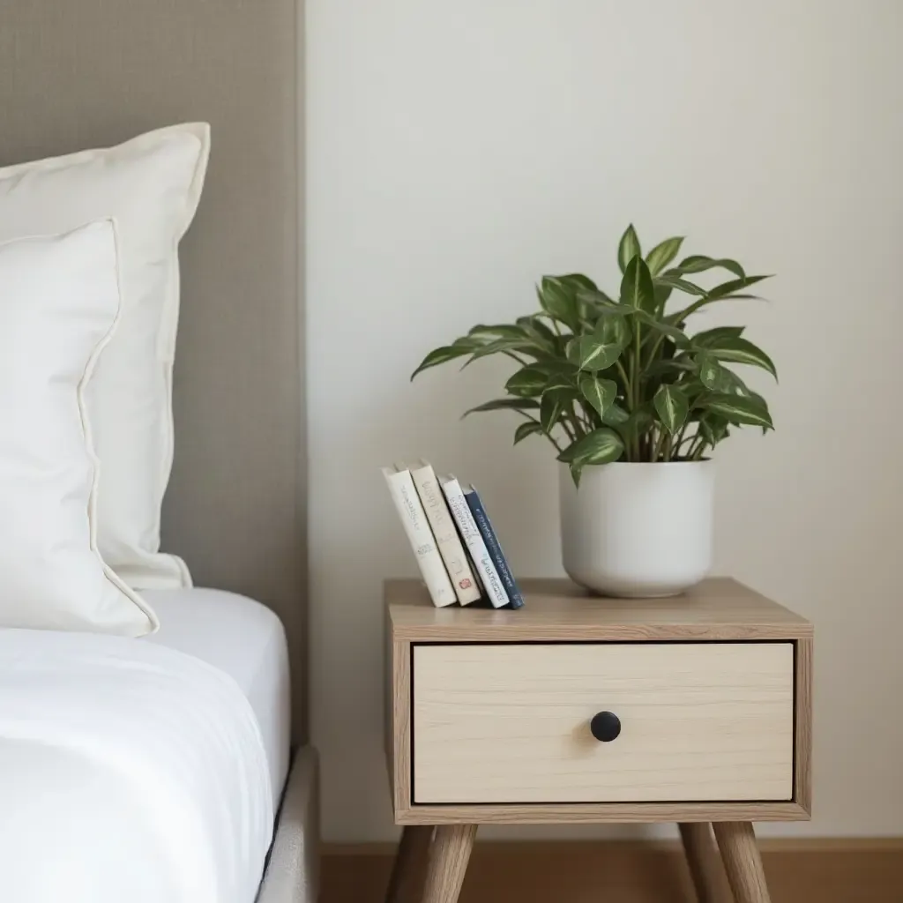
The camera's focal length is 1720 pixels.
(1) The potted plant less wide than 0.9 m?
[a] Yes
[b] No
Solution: [a]
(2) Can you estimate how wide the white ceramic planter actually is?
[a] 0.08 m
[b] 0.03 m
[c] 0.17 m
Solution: [c]
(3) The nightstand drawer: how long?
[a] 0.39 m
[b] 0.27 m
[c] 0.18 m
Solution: [a]
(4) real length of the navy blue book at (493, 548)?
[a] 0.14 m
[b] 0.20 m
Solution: [a]
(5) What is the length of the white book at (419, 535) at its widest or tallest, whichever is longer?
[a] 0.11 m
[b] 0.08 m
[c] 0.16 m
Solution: [c]
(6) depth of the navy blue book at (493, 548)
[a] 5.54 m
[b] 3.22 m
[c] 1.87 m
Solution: [c]
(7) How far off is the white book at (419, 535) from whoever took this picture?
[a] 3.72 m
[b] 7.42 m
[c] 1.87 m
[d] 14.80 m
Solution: [c]
